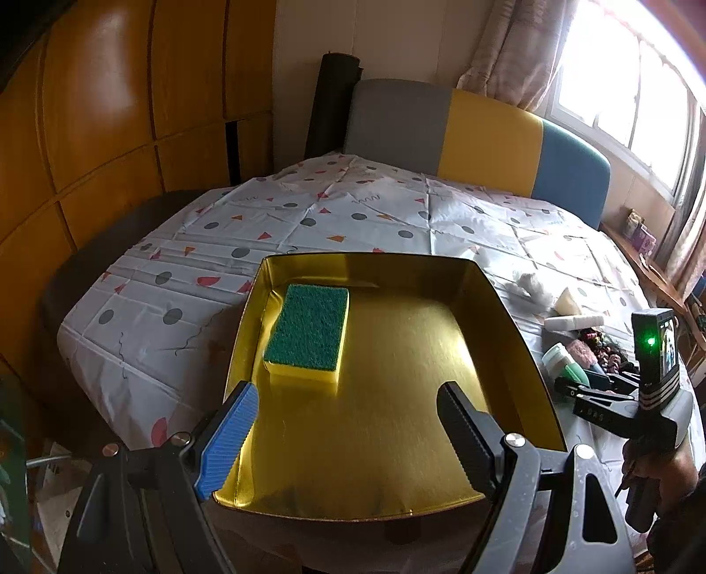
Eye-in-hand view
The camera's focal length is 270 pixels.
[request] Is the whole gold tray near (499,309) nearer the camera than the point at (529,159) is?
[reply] Yes.
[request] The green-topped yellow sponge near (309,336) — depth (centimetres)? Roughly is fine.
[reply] 26 cm.
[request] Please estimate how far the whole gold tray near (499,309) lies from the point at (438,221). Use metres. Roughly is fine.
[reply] 0.31 m.
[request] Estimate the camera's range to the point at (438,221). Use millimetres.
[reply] 524 mm.
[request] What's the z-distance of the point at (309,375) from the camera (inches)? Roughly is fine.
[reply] 10 in.
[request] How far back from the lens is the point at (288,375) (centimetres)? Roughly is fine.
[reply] 25 cm.
